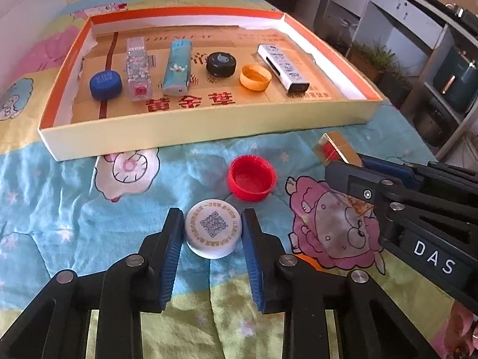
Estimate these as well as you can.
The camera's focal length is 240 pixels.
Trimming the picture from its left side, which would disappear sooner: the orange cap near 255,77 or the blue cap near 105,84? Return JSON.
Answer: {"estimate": "the blue cap"}
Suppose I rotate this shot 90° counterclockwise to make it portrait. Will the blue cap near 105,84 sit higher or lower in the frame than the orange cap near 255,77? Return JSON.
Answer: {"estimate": "lower"}
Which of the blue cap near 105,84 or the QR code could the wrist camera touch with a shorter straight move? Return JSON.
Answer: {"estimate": "the QR code"}
